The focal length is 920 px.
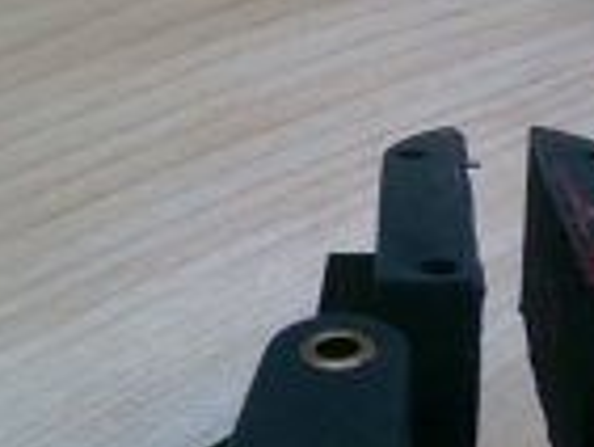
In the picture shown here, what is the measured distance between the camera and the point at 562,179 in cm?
9.0

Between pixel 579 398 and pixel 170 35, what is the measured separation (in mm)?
137

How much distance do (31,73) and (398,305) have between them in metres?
0.13

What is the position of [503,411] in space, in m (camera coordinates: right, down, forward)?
(0.031, 0.028, 0.136)

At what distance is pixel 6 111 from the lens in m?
0.18

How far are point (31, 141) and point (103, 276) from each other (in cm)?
3.4

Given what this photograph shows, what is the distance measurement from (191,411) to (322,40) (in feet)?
0.30

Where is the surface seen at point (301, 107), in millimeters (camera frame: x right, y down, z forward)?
(1, -23, 183)

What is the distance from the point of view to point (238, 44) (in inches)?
7.64

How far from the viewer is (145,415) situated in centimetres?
13.9

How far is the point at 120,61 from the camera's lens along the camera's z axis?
0.617 ft

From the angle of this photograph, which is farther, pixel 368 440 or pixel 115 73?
pixel 115 73

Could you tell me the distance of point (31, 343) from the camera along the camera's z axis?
0.15 meters

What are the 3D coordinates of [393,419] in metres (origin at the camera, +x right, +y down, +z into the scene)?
(0.007, 0.013, 0.063)

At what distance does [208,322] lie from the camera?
150 mm

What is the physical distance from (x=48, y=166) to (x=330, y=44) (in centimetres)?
6.4

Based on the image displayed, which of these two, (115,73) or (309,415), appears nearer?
(309,415)

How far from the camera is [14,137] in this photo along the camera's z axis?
174 mm

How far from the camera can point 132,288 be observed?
153 mm

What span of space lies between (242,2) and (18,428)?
4.16 inches
